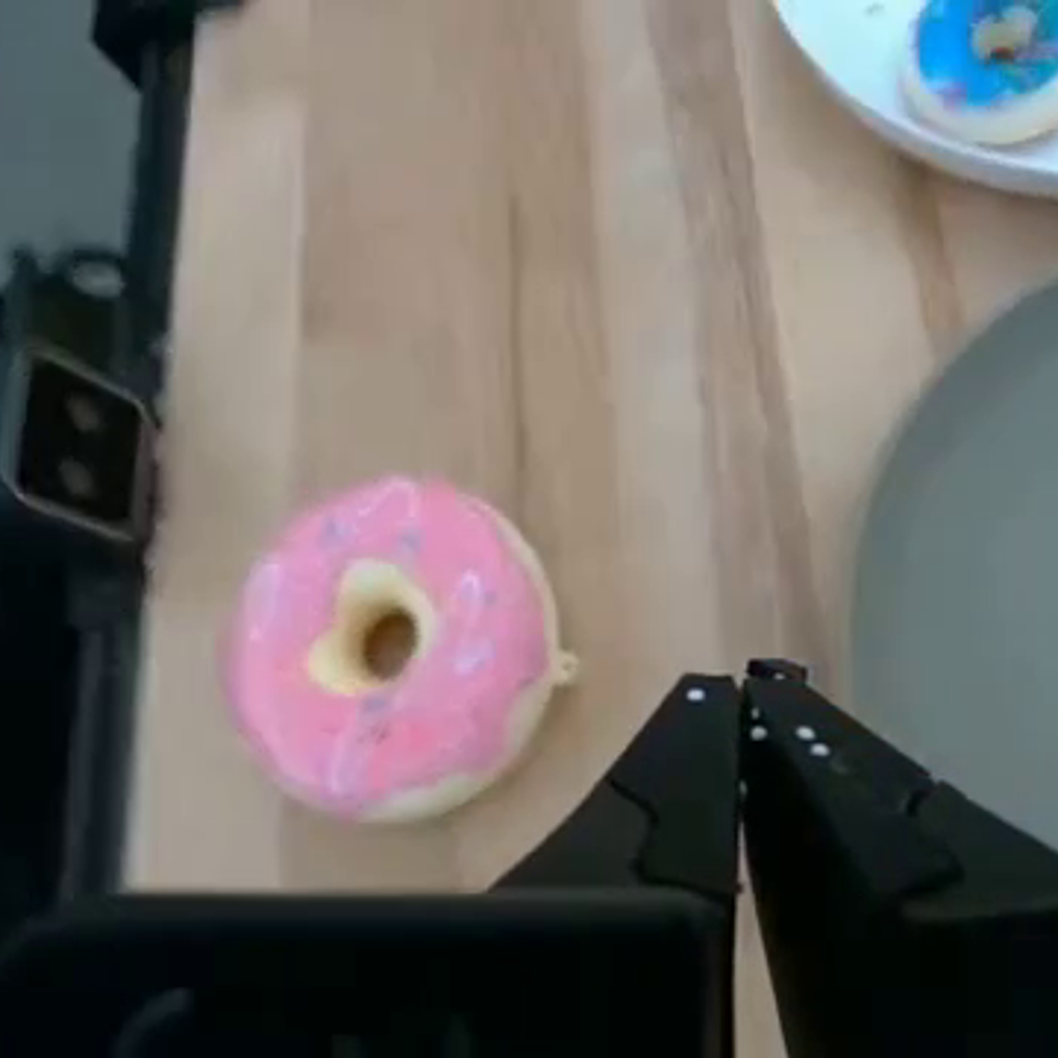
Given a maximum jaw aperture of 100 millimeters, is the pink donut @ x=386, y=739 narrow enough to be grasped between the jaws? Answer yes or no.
yes
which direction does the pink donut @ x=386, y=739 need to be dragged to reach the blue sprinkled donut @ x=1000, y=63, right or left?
right
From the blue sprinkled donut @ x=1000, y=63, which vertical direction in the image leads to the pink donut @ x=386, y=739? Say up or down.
down
